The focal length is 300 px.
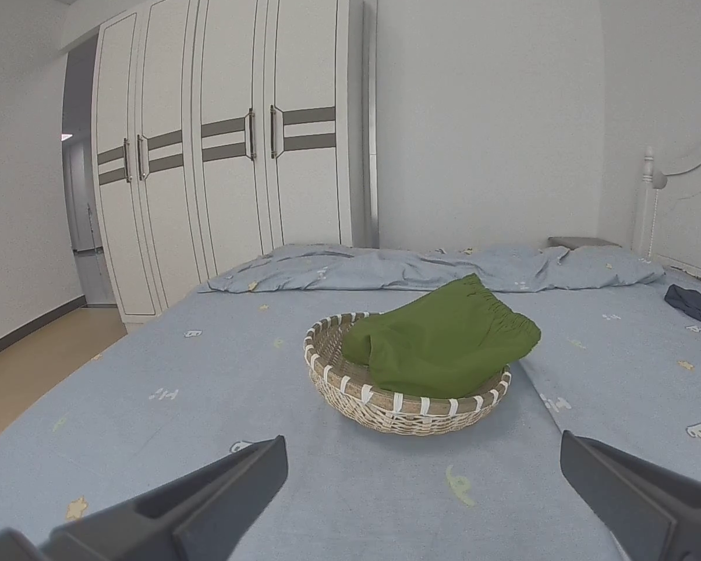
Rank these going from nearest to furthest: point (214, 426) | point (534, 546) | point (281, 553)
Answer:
point (534, 546) < point (281, 553) < point (214, 426)

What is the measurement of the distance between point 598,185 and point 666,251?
0.82m

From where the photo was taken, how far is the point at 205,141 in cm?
140.9

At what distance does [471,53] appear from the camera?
4.910ft

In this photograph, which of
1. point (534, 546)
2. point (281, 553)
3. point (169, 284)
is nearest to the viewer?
point (534, 546)

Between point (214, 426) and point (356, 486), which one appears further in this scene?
point (214, 426)

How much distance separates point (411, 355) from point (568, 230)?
193.4cm

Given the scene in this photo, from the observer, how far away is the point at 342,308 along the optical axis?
2.558 feet

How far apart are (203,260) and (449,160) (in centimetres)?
151.9

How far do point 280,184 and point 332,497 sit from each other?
135.5 cm

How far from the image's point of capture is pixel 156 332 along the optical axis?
2.356ft

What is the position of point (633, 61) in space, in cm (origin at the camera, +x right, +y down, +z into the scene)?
(152.8, -132.6, 100.3)

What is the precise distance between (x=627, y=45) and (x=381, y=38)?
4.989 ft

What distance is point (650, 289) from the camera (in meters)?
0.69

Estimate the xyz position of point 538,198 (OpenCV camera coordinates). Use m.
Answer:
(1.185, -0.548, 1.654)

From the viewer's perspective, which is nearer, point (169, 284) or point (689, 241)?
point (689, 241)

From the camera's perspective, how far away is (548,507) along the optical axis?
202 mm

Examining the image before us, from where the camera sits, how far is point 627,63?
3.483 ft

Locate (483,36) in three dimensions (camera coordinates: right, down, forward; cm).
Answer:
(73.4, -154.7, 144.6)

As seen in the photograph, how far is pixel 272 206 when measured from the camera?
144.6cm

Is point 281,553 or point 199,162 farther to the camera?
point 199,162

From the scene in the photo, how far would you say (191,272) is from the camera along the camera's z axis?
163.2 centimetres

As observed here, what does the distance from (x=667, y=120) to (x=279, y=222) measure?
6.618ft
